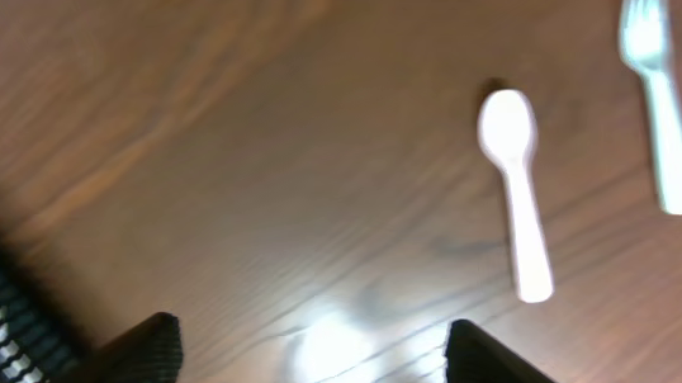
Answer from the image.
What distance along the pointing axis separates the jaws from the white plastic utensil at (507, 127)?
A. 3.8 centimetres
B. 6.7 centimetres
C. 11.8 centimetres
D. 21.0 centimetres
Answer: D.
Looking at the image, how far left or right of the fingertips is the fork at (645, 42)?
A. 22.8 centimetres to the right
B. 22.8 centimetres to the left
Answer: A.
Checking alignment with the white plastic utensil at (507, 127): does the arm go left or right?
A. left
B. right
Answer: B.
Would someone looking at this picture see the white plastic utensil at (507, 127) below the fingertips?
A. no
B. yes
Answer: A.
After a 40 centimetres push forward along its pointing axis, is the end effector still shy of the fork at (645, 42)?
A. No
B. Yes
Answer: A.
